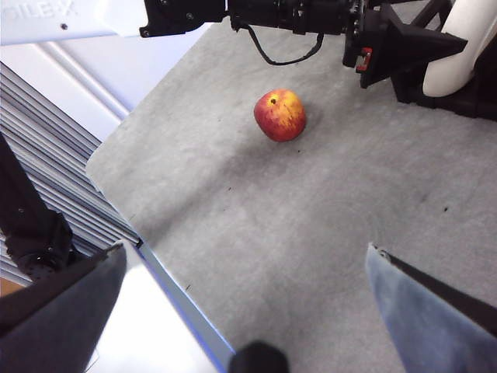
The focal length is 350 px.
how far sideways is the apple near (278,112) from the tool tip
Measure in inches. 1.3 in right
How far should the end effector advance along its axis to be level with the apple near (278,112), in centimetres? 37.8 cm
